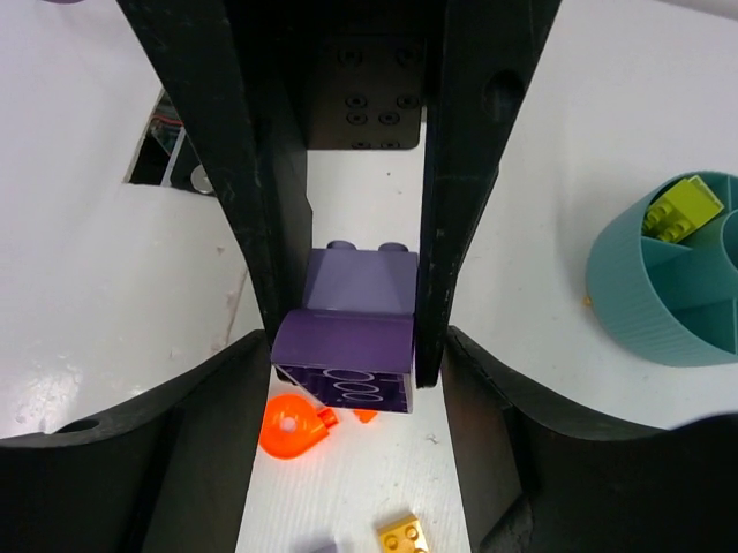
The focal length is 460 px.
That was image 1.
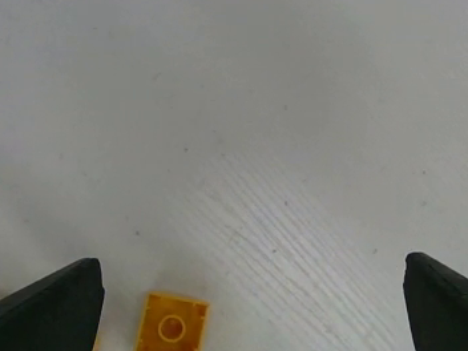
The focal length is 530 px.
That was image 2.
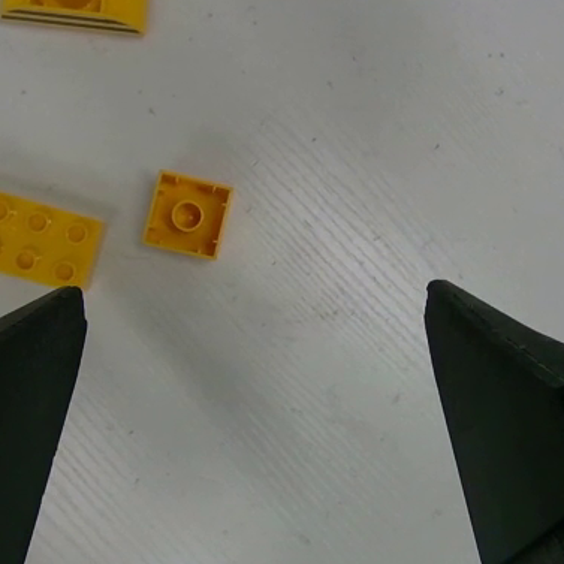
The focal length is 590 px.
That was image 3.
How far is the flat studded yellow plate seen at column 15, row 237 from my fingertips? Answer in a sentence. The flat studded yellow plate seen at column 15, row 237 is located 13.6 centimeters from the end effector's fingertips.
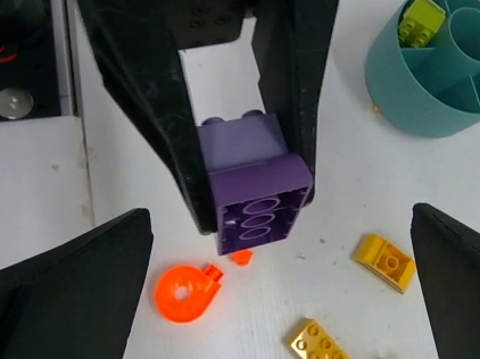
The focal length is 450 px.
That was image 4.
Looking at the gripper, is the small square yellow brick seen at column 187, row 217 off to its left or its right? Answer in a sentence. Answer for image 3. Horizontally, the small square yellow brick seen at column 187, row 217 is offset from the gripper to the left.
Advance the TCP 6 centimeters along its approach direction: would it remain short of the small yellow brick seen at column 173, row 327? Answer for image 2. No
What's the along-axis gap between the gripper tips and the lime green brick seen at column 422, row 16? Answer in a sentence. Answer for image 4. The gripper's remaining advance to be level with the lime green brick seen at column 422, row 16 is 28.0 centimeters.
